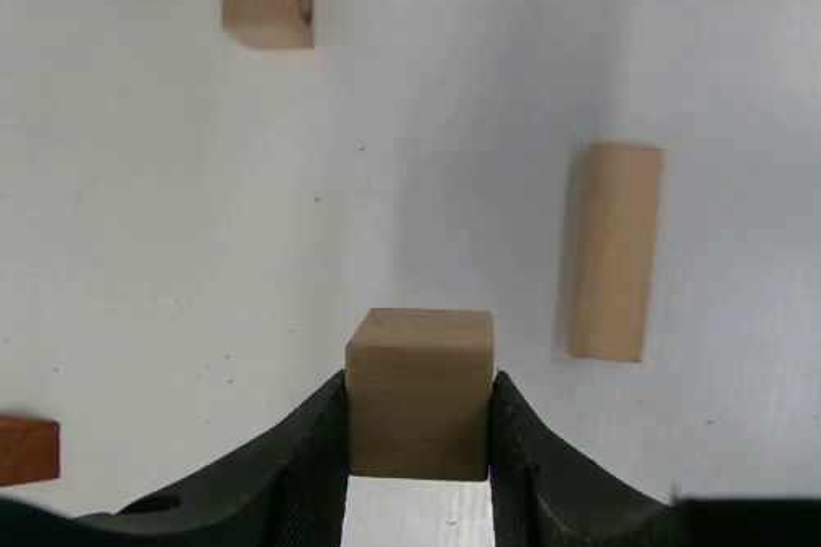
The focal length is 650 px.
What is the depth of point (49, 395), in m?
0.313
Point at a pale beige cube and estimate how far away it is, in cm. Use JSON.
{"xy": [421, 390], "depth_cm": 12.9}
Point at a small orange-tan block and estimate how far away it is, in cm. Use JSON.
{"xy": [20, 449], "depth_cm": 30.6}
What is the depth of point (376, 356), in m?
0.128
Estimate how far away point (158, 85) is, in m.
0.292
